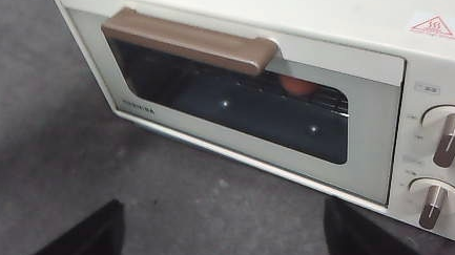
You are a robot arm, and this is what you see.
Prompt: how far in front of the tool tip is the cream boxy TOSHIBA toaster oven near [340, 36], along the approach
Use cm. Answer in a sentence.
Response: For the fingertips to be even with the cream boxy TOSHIBA toaster oven near [340, 36], the arm must advance 17.4 cm.

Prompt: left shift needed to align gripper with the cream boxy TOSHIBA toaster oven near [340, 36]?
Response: No

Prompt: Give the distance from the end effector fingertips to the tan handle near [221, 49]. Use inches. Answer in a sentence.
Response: Right now, the tan handle near [221, 49] is 8.0 in from the gripper tips.

